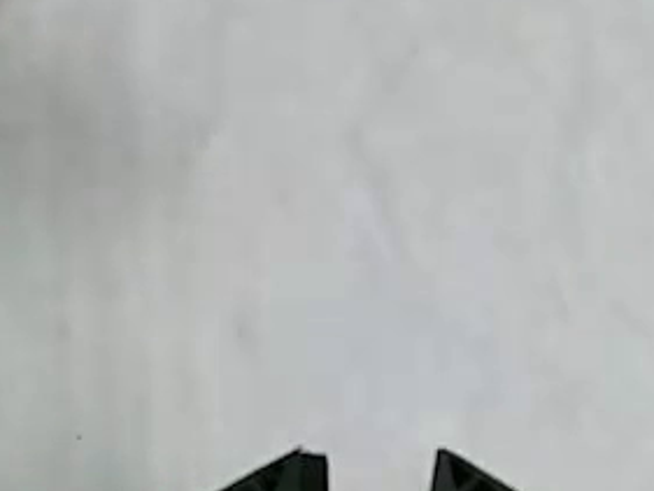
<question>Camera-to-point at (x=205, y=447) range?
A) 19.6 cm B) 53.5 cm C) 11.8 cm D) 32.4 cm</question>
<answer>A)</answer>
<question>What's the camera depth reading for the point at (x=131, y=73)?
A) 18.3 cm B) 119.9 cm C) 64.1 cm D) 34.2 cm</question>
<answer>A)</answer>
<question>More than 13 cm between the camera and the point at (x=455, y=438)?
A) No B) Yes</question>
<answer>B)</answer>
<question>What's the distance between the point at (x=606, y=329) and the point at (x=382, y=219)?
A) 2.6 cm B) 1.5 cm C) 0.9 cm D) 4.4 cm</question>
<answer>D)</answer>
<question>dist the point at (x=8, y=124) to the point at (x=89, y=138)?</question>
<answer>1.4 cm</answer>
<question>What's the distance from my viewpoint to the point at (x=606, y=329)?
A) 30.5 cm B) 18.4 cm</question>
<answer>B)</answer>
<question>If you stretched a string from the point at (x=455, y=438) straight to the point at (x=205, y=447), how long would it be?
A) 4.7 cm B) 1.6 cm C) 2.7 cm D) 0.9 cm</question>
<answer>A)</answer>
